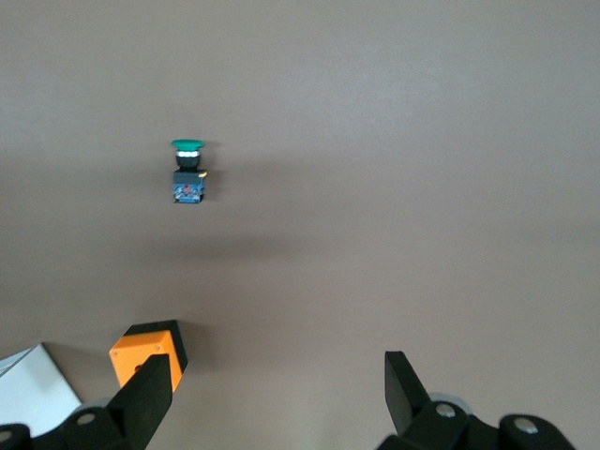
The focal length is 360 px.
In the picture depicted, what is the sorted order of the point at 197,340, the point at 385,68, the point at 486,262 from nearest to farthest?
the point at 385,68 < the point at 486,262 < the point at 197,340

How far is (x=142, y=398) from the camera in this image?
0.123m

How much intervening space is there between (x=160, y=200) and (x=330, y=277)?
0.837 ft

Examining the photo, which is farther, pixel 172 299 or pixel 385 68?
pixel 172 299

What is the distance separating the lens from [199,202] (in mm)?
486

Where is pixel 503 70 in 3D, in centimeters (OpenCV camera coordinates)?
(24.7, -19.1, 44.1)

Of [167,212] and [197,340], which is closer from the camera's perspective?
[167,212]

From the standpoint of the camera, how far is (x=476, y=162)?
471 mm

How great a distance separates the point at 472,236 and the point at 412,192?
107mm

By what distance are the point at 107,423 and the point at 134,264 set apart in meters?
0.448

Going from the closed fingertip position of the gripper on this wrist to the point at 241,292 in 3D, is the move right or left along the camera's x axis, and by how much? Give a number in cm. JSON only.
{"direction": "left", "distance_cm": 7.7}

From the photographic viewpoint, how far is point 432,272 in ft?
1.681

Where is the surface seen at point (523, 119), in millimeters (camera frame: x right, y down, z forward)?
(281, -136, 456)

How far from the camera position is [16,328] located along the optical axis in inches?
21.17

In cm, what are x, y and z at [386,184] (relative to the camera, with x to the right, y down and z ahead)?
(11.1, -5.6, 47.9)

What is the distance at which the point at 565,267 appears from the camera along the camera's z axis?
0.509 meters

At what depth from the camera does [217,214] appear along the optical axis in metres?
0.491

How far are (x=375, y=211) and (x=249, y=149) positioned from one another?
185mm

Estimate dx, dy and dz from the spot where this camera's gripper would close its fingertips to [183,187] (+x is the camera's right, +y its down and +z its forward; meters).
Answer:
(-0.138, -0.109, 0.291)

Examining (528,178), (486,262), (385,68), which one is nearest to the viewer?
(385,68)

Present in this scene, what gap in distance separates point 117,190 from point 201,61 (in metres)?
0.202

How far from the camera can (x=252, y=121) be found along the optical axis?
1.505ft

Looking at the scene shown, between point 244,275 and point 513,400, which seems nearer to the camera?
point 244,275

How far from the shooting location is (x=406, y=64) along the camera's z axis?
17.31 inches

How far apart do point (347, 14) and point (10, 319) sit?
24.86 inches

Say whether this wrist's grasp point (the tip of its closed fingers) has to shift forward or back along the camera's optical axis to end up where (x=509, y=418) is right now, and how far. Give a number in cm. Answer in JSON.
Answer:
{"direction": "back", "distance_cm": 6.1}

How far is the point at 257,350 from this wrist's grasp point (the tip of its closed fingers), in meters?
0.408
